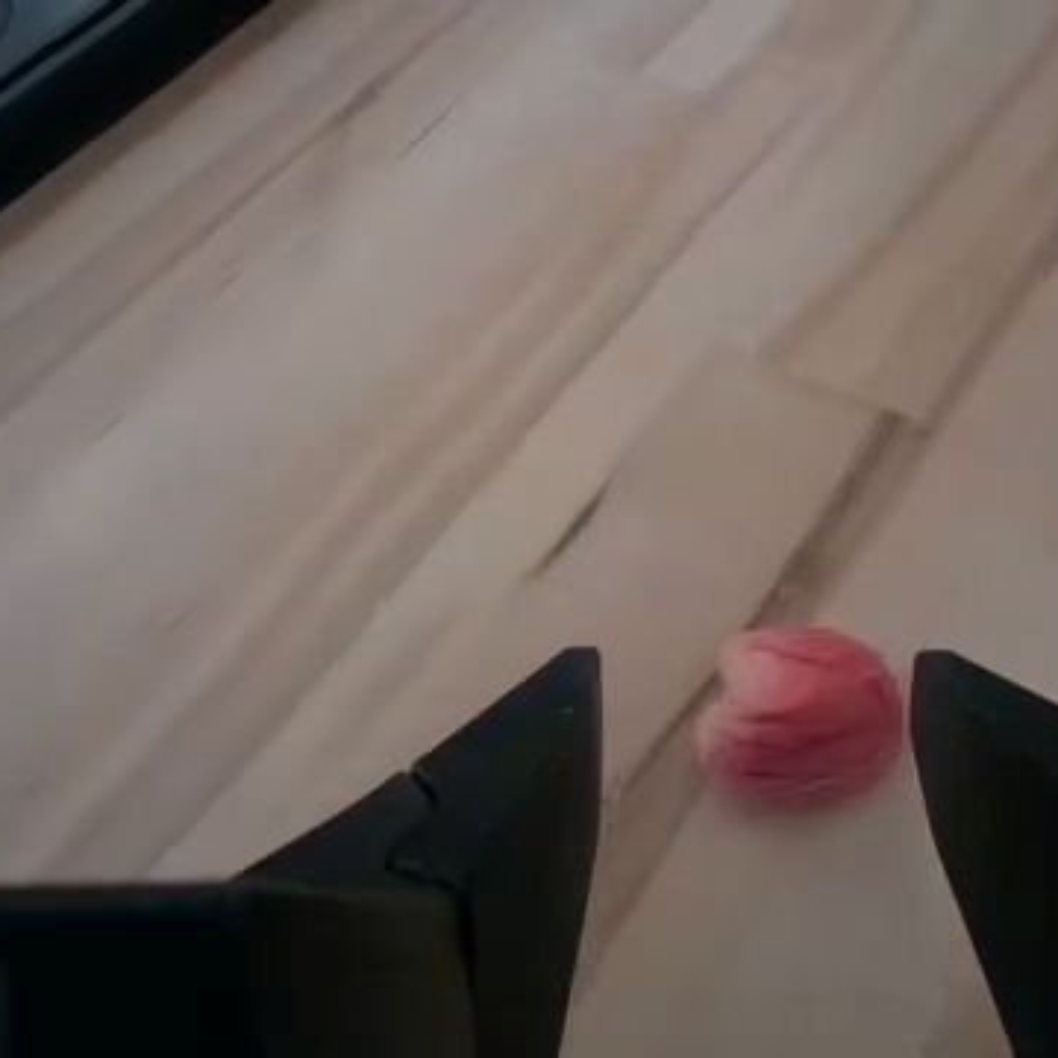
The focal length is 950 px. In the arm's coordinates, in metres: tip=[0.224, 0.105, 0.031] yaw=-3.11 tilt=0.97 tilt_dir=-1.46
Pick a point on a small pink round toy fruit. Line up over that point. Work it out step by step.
Small pink round toy fruit: at (797, 721)
Where the gripper would land: (775, 812)
Error right in the picture: about 0.004 m
Error up in the picture: about 0.008 m
Picture right, in the arm's axes = (cos(yaw), sin(yaw)) = (cos(-3.11), sin(-3.11)) = (-1.000, -0.032)
Picture up, in the arm's axes = (-sin(yaw), cos(yaw)) = (0.032, -1.000)
Move = error right * picture right + error up * picture up = 0.004 * (-1.000, -0.032) + 0.008 * (0.032, -1.000) = (-0.004, -0.008) m
Target = tip + move = (0.224, 0.105) + (-0.004, -0.008) = (0.220, 0.097) m
Distance to move = sqrt((-0.004)^2 + (-0.008)^2) = 0.009 m
Lined up before the move (within 0.02 m)? 0.009 < 0.02, so yes
